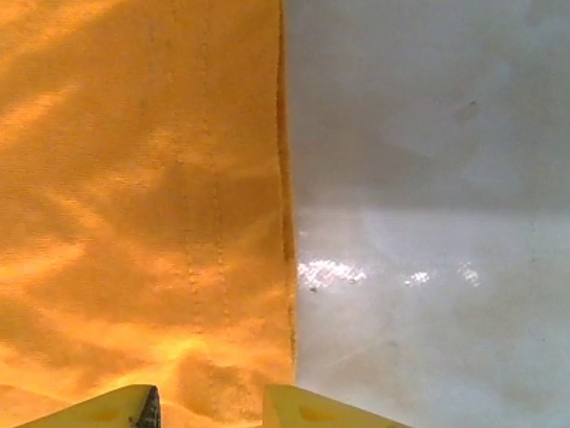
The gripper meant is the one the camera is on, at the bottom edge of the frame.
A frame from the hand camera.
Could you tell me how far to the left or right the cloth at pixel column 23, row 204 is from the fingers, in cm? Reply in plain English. In the left-right direction, the cloth at pixel column 23, row 204 is displaced from the claw by 4.5 centimeters to the left.
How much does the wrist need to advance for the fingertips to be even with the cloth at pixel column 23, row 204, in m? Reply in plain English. In the pointing direction, the distance still to close between the jaws and the cloth at pixel column 23, row 204 is 0.053 meters.
